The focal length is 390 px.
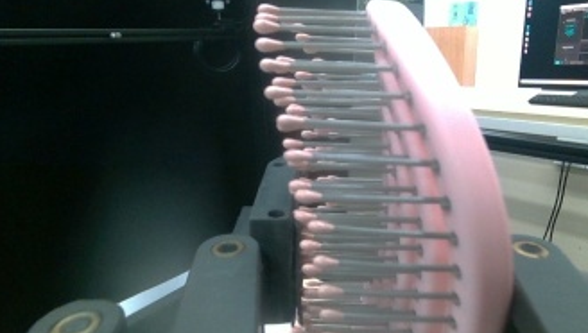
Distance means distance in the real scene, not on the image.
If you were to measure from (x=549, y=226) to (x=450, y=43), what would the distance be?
10.810 ft

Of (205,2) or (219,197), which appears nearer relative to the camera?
(205,2)

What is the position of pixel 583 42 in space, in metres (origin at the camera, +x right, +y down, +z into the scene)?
(1.020, -0.440, 1.291)

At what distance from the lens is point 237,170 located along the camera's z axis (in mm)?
1614

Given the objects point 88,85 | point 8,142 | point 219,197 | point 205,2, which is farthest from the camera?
point 219,197

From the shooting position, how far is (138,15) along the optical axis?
125.3cm

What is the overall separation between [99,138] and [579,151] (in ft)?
4.26

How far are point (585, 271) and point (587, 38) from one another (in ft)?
2.61

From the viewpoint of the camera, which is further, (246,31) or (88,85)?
(246,31)

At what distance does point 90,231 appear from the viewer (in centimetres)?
128.1

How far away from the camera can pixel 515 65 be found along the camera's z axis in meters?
3.79

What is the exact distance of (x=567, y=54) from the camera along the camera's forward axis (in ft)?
4.38

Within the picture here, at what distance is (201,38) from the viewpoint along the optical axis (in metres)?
1.40

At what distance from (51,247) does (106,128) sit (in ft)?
1.29

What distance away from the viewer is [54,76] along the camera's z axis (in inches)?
44.60

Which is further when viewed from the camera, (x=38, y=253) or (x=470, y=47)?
(x=470, y=47)

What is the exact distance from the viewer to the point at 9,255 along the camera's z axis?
3.749 feet

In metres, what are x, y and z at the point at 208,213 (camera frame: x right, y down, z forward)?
(-0.332, 0.187, 1.562)

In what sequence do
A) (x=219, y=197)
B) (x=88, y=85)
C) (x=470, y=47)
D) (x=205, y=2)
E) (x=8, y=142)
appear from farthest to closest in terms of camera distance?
(x=470, y=47), (x=219, y=197), (x=205, y=2), (x=88, y=85), (x=8, y=142)

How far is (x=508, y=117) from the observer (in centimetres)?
117.6

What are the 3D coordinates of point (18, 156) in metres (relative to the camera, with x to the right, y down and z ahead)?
(-0.752, -0.027, 1.115)

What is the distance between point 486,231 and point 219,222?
1.59m

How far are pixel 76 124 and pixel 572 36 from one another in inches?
66.06
